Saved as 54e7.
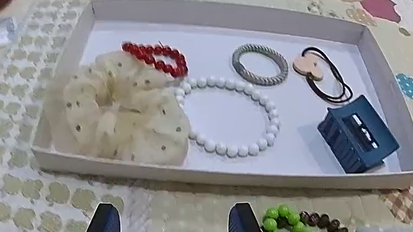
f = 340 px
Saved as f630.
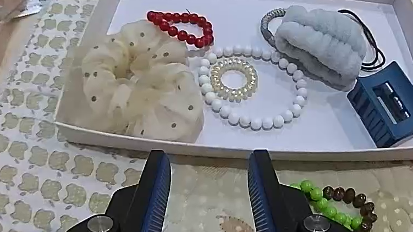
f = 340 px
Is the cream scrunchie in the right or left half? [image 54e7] left
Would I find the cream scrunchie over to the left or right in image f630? left
